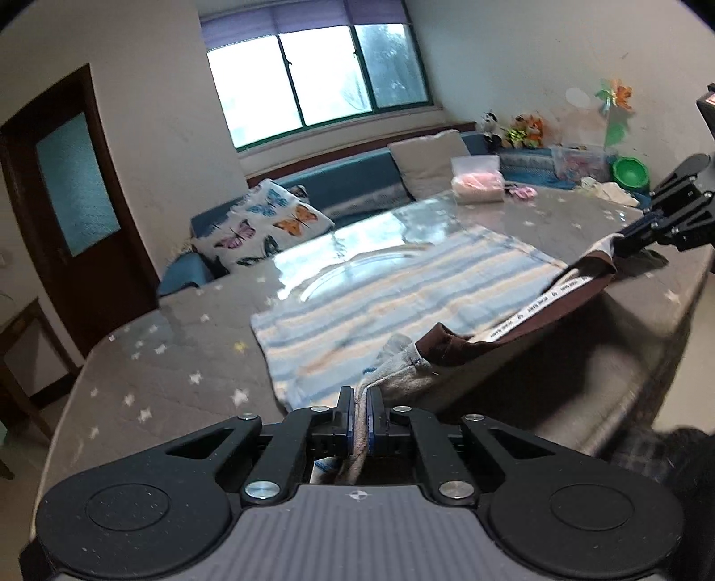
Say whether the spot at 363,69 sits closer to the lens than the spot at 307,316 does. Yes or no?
No
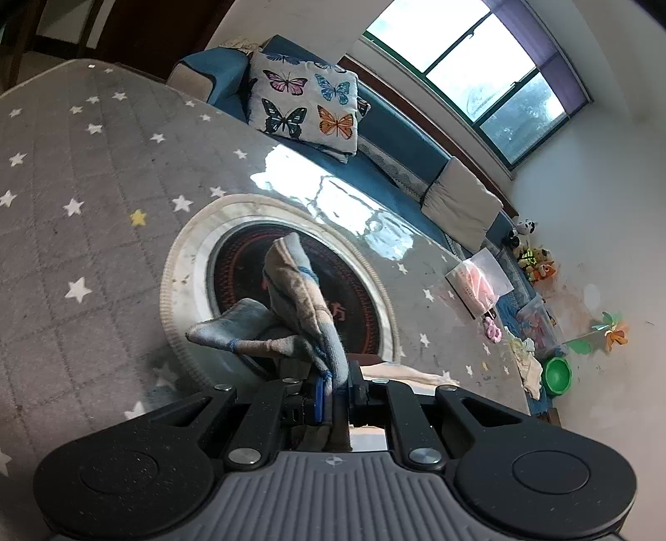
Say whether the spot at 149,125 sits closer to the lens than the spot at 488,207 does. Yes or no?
Yes
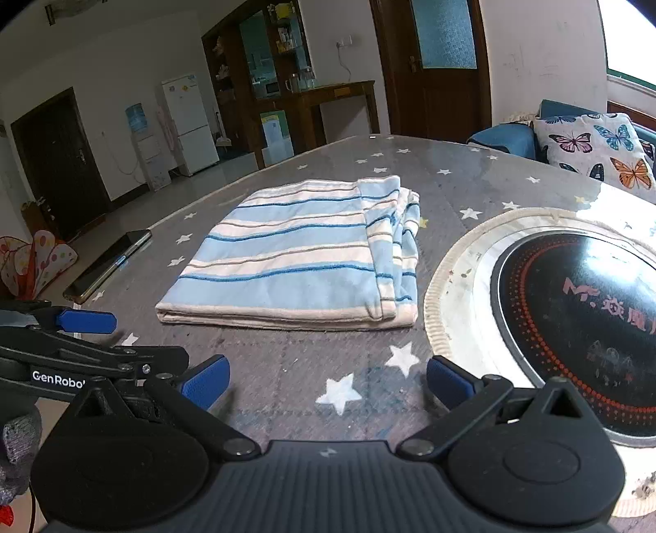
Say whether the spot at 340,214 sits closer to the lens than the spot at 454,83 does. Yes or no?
Yes
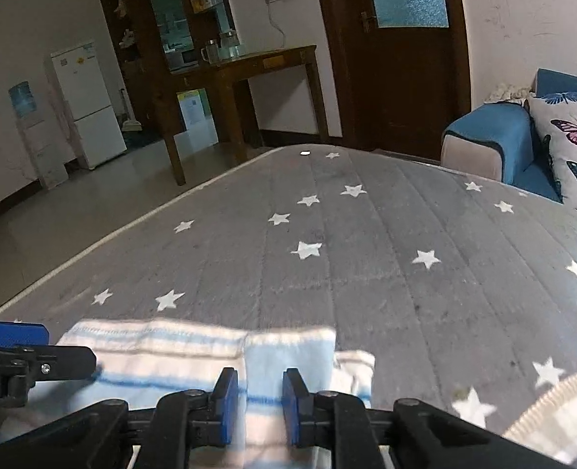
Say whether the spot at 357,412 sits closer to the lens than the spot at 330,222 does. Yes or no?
Yes
